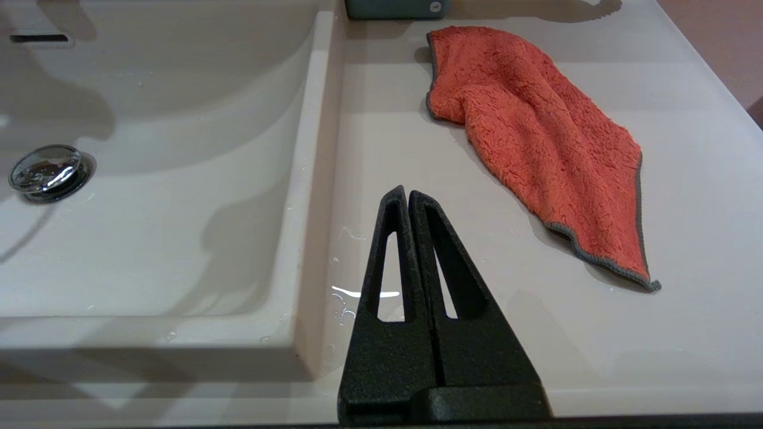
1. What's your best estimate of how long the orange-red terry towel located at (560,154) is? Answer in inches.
About 9.7 inches.
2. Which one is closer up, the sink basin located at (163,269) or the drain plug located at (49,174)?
The sink basin.
